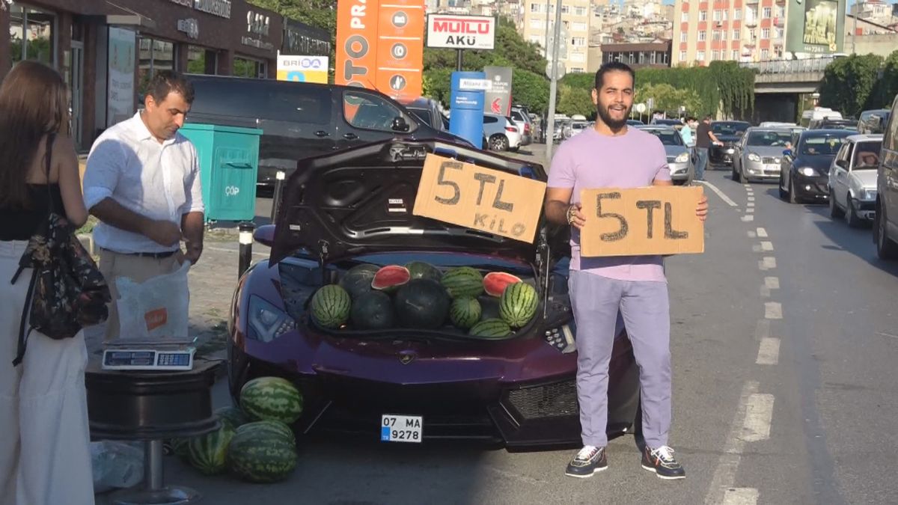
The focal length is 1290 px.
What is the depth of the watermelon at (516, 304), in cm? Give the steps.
Edge pixels: (519, 281), (519, 328)
Real size ≈ 23.8 cm
Size in pixels = 328 - 281 = 47 px
Distance from the camera = focal length × real size / size in pixels = 1290 × 23.8 / 47 = 653.2 cm
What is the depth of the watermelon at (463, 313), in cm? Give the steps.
Edge pixels: (465, 296), (465, 330)
Real size ≈ 17.3 cm
Size in pixels = 330 - 296 = 34 px
Distance from the camera = focal length × real size / size in pixels = 1290 × 17.3 / 34 = 656.4 cm
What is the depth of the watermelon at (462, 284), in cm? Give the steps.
Edge pixels: (440, 282), (483, 282)
Real size ≈ 22.9 cm
Size in pixels = 483 - 440 = 43 px
Distance from the camera = focal length × real size / size in pixels = 1290 × 22.9 / 43 = 687.0 cm
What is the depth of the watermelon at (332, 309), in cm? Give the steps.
Edge pixels: (330, 283), (330, 329)
Real size ≈ 23.0 cm
Size in pixels = 329 - 283 = 46 px
Distance from the camera = focal length × real size / size in pixels = 1290 × 23.0 / 46 = 645.0 cm
